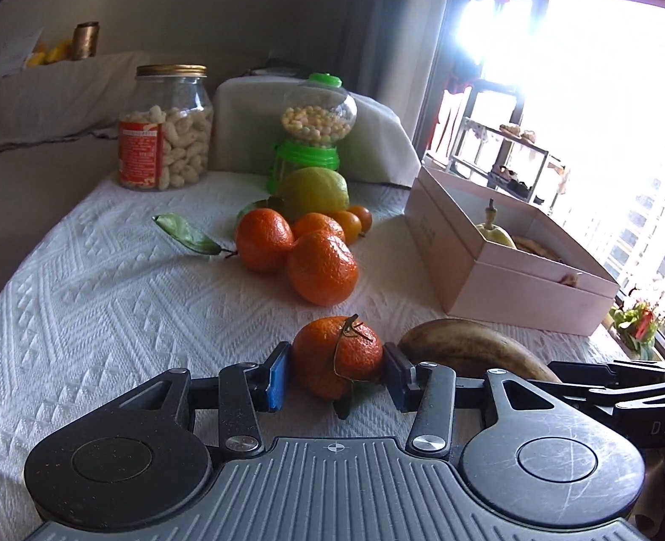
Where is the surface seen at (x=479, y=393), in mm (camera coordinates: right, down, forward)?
(47, 39, 88)

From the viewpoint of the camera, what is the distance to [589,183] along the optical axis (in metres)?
1.59

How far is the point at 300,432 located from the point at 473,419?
0.09m

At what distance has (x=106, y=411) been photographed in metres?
0.06

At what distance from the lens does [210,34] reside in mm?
862

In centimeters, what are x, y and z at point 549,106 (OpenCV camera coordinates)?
(170.6, -129.9, 181.3)

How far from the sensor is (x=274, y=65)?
81.5 cm

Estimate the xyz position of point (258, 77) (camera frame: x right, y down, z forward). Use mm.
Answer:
(-108, -281, 392)

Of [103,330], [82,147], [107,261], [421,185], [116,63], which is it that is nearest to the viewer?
[103,330]

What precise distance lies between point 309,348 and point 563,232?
14.71 inches

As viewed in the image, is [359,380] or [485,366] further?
[485,366]

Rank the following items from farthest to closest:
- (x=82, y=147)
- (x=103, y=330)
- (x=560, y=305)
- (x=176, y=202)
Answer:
1. (x=82, y=147)
2. (x=176, y=202)
3. (x=560, y=305)
4. (x=103, y=330)

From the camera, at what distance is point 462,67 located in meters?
1.22

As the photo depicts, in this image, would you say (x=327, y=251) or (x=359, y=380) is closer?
(x=359, y=380)

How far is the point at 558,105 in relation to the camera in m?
1.73

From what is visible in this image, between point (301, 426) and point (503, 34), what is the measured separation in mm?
3487

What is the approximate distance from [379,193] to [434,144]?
129.03 inches

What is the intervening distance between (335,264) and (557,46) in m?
2.91

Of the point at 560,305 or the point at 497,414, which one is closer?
the point at 497,414

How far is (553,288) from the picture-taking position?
220mm

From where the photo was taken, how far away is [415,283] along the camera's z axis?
0.27 m

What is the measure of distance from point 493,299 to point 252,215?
193mm

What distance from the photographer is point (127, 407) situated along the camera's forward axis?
0.217ft
